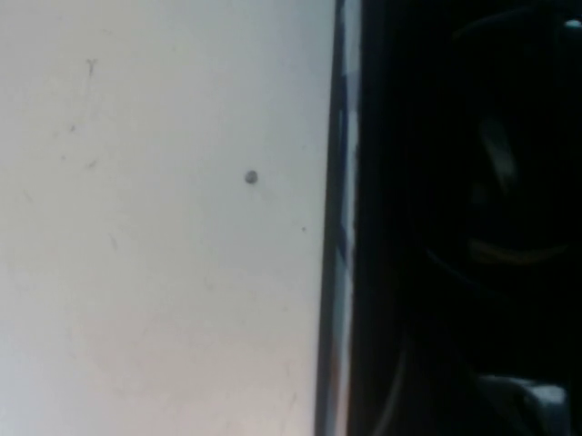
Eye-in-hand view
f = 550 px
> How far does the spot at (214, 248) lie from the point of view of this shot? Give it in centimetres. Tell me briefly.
The depth of the spot at (214, 248) is 13.6 cm.
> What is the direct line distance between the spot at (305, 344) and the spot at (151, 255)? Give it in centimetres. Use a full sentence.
In the real scene, the spot at (305, 344) and the spot at (151, 255) are separated by 4.4 cm, point to point.
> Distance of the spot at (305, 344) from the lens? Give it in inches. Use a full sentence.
From the viewpoint of this photo, the spot at (305, 344) is 5.4 in away.
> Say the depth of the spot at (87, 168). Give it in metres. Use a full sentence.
Looking through the camera, the spot at (87, 168) is about 0.135 m away.
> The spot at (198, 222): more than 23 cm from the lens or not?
No
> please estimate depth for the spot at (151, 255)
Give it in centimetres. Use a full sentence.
In camera coordinates, the spot at (151, 255) has a depth of 13.6 cm.
